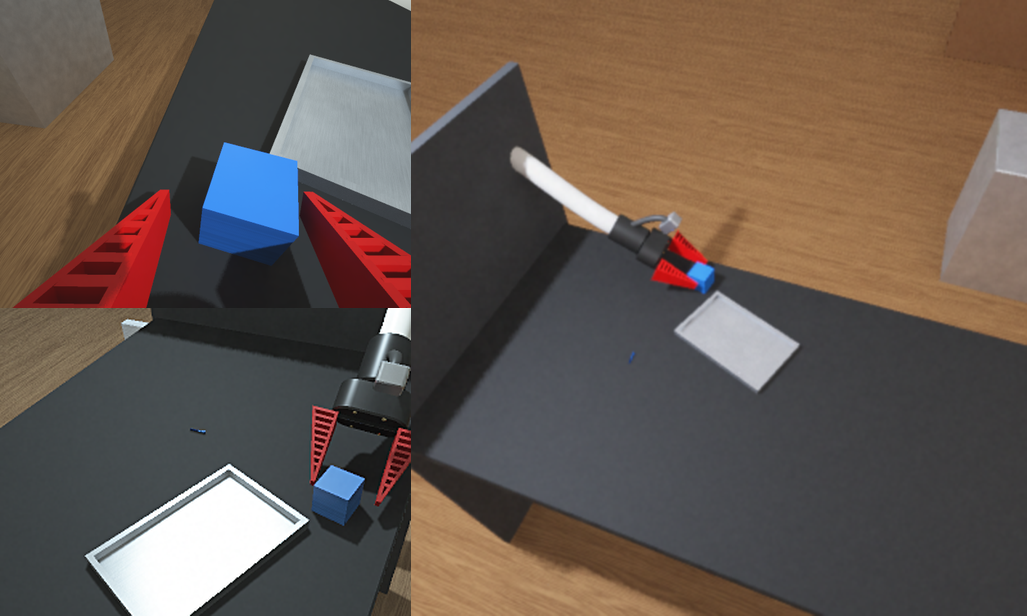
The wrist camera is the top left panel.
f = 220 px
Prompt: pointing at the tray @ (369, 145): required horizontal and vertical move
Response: 0.125 meters to the right, 0.001 meters up

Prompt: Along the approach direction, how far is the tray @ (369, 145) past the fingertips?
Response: 0.082 meters

